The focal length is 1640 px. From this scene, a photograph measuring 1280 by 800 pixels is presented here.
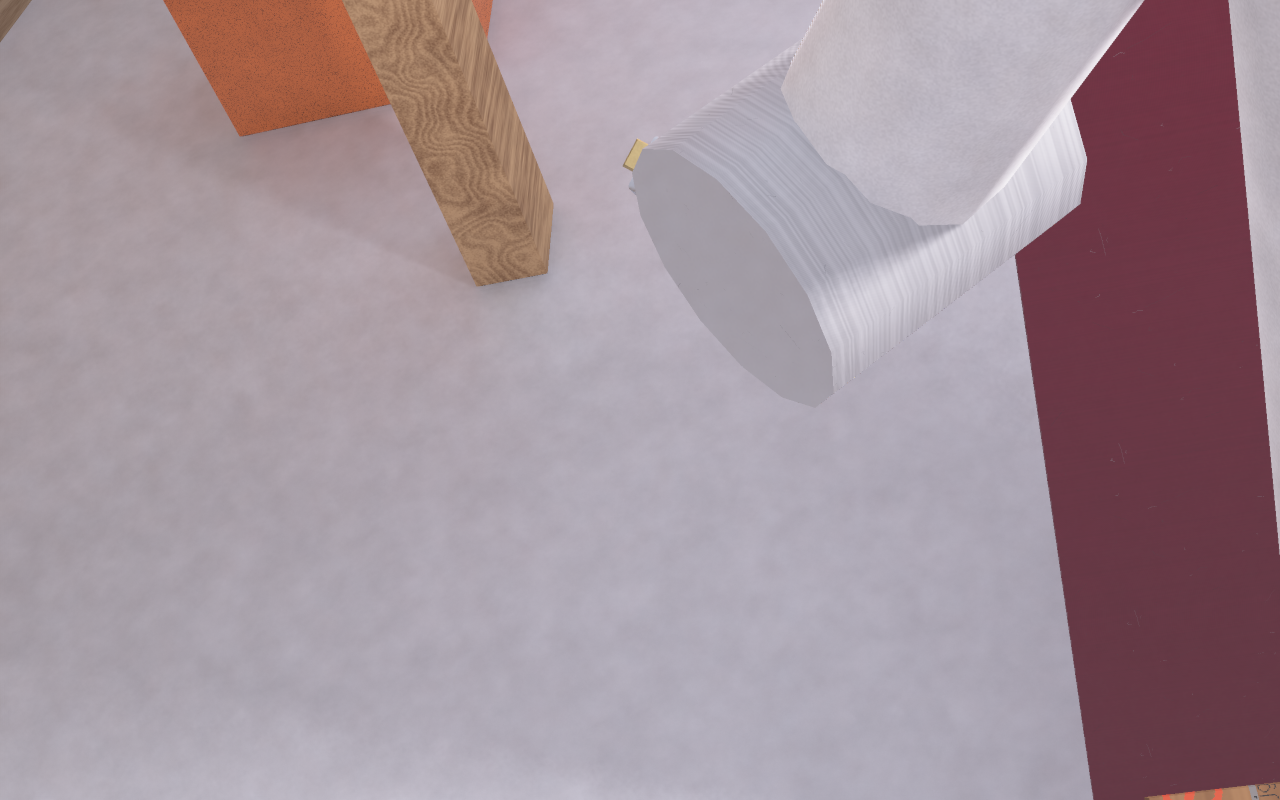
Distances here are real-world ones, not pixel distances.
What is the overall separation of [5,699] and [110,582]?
18.3cm

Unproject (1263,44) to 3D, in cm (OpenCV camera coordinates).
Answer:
(11.6, -6.6, 30.6)

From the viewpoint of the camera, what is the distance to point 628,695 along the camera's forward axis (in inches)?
67.68

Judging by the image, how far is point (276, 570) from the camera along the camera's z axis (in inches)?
77.85

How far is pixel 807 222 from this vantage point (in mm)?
364

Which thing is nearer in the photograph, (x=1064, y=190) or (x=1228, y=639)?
(x=1064, y=190)

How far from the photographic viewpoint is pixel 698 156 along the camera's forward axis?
0.373 m

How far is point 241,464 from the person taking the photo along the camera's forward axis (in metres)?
2.122

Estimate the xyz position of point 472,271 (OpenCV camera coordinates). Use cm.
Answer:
(-22.5, -17.3, 220.9)

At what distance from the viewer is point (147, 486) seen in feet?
7.027

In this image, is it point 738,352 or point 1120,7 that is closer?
point 1120,7

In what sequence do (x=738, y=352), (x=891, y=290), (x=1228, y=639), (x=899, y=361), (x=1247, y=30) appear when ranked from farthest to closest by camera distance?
1. (x=899, y=361)
2. (x=1228, y=639)
3. (x=738, y=352)
4. (x=891, y=290)
5. (x=1247, y=30)

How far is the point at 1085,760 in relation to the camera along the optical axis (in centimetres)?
153.2

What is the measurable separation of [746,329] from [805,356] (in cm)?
2.6

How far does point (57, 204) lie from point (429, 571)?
3.764 ft

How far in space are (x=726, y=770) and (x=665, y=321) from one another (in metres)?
0.658

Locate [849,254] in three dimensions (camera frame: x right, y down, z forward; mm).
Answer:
(47, -32, 367)

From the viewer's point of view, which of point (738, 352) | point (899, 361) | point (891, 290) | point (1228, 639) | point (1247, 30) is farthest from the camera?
point (899, 361)

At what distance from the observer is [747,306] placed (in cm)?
39.9

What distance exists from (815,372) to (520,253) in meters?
1.816

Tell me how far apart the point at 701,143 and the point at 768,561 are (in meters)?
1.437

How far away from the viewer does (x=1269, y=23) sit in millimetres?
301
